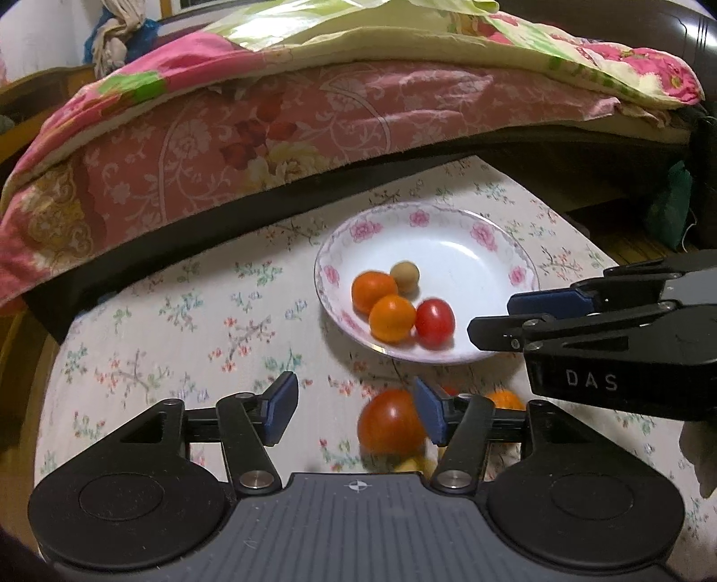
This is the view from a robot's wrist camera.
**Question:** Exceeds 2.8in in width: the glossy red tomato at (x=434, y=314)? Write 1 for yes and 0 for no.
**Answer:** 0

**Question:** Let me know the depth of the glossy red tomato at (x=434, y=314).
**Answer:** 9.2in

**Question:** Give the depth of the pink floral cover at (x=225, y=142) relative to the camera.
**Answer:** 11.2in

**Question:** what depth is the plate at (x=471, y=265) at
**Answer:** 11.8in

